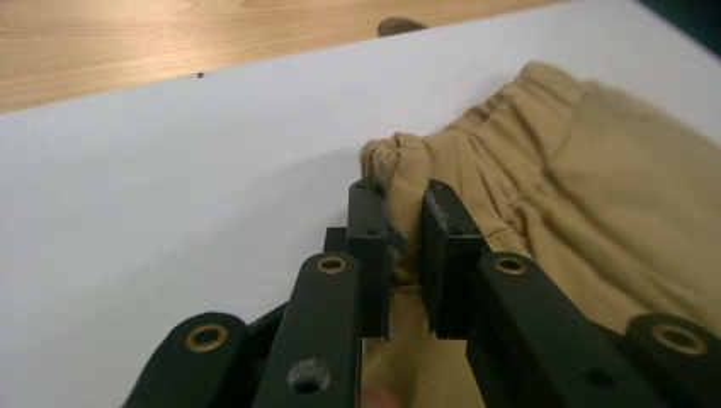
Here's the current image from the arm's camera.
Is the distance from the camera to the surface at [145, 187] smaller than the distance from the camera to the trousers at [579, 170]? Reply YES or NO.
YES
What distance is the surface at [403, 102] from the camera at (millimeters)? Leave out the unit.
183
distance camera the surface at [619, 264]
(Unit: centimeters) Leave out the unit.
14.3
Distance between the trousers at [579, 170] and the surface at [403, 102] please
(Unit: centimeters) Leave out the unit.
8.8
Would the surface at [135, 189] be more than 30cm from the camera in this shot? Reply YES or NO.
NO
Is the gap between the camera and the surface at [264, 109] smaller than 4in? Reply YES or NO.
NO
